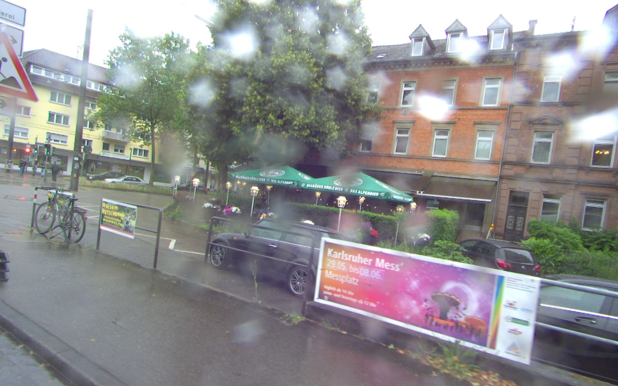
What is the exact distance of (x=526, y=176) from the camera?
21.3 metres

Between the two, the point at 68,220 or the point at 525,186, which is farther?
the point at 525,186

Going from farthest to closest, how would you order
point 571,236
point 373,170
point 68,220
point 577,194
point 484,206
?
point 373,170, point 484,206, point 577,194, point 571,236, point 68,220

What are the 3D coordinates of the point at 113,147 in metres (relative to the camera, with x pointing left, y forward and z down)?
(29.82, 54.42, -6.67)

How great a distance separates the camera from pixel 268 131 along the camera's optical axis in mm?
21660

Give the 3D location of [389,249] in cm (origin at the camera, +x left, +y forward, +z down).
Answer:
(-273, 1164, 185)

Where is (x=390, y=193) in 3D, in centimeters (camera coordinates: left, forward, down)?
(-305, 1295, 1)

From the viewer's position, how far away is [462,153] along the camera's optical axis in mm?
23474

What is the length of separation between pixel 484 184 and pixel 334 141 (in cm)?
1009

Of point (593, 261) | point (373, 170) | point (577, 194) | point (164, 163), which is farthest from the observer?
point (164, 163)

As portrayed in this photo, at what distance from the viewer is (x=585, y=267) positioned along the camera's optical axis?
14.1 m

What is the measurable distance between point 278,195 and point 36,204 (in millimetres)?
16563

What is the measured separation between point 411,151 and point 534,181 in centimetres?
803

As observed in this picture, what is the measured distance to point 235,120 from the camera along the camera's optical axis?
2056cm

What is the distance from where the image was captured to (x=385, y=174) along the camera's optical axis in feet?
84.4

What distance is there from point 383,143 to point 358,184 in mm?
13115

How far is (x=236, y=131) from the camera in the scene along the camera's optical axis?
62.3 ft

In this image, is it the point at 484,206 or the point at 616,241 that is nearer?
the point at 616,241

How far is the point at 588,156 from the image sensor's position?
1989 centimetres

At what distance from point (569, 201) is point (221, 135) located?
22365mm

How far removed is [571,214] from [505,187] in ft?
12.4

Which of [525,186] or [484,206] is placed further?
[484,206]

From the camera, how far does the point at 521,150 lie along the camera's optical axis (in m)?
21.6
